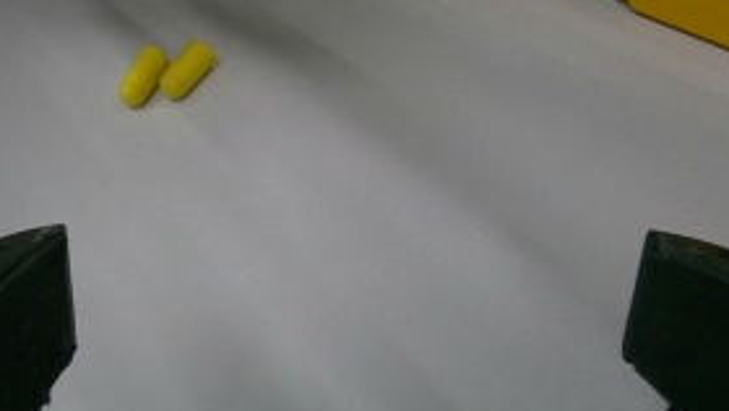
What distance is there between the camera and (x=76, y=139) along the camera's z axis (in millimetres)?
199

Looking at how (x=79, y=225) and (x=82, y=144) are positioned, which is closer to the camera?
(x=79, y=225)

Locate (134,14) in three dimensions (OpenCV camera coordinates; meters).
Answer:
(-0.106, -0.089, 0.249)

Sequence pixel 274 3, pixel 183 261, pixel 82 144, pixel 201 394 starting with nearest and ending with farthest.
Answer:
pixel 201 394
pixel 183 261
pixel 82 144
pixel 274 3

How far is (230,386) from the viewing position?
141 mm

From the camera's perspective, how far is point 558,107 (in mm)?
200

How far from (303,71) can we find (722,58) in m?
0.147

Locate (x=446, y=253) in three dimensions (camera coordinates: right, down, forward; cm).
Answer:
(2.3, 1.4, 16.6)

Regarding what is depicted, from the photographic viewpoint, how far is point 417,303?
0.156 metres

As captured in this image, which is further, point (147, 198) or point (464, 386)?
point (147, 198)

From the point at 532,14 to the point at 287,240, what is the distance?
140 mm

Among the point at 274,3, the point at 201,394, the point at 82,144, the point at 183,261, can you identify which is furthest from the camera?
the point at 274,3

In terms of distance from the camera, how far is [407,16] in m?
0.237

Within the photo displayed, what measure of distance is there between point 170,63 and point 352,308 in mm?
135

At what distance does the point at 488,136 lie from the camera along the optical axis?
0.635 feet

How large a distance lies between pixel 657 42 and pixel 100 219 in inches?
8.13

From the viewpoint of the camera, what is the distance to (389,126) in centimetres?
19.8

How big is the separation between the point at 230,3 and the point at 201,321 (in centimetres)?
15.8

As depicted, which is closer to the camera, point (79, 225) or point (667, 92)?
point (79, 225)

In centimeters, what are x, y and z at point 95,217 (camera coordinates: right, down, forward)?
(-8.8, 0.4, 17.6)

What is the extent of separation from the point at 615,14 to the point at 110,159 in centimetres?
19.9

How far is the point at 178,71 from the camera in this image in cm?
20.6

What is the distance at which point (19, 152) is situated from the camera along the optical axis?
0.642 feet
